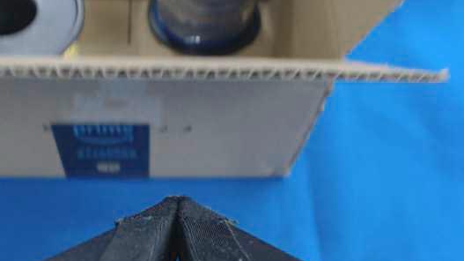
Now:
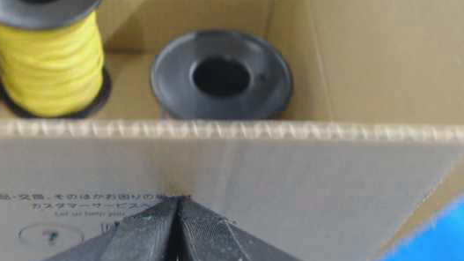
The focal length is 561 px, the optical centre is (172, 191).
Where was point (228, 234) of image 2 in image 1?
on the gripper
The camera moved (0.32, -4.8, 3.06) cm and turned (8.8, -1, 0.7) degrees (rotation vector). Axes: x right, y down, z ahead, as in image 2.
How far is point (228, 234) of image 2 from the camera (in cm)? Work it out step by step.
Match in image 1: it moves with the camera, so can't triangulate
Depth by eye ≈ 11.3 cm
